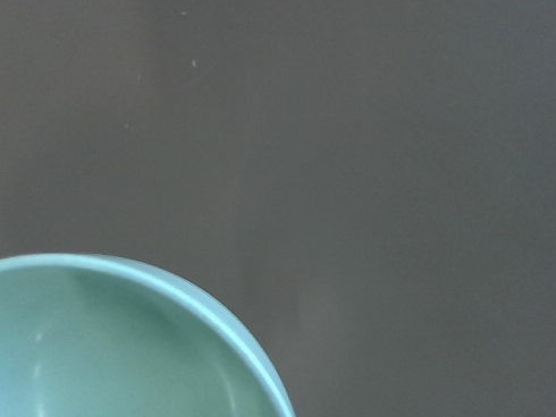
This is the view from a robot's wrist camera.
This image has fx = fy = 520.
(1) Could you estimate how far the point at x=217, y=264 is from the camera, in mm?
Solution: Roughly 235 mm.
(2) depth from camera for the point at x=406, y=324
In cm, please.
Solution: It's roughly 22 cm from the lens.
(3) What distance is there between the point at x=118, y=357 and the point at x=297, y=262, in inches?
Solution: I'd say 3 in.
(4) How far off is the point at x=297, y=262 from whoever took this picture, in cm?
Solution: Looks like 23 cm.
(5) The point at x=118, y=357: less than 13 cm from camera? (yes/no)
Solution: no
